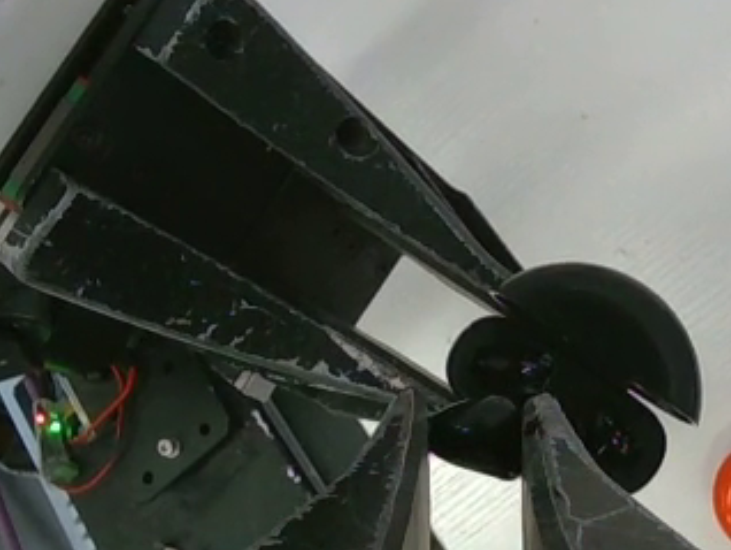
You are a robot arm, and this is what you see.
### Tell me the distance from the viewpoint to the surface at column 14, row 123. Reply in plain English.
It's 18.8 cm away.

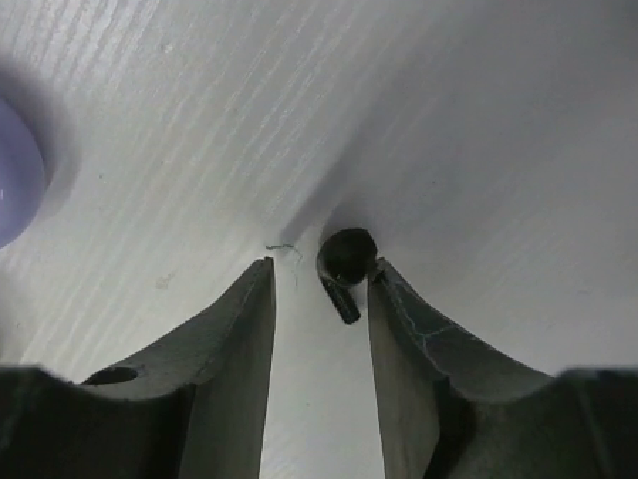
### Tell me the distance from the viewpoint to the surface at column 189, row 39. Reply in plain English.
It's 12.7 cm away.

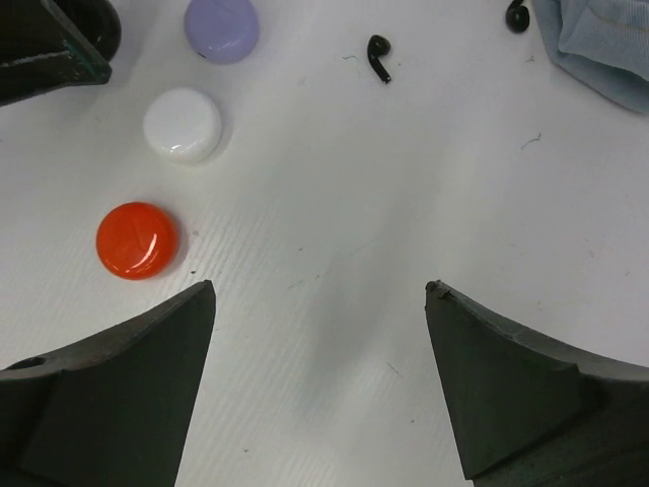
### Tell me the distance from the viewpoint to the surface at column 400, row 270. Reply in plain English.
It's 25.5 cm away.

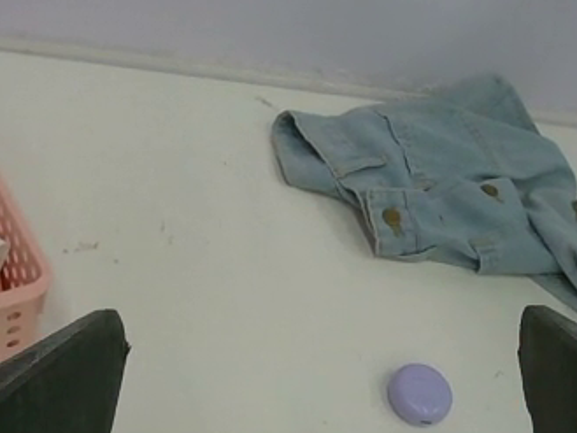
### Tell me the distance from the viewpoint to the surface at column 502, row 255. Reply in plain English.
It's 63.2 cm away.

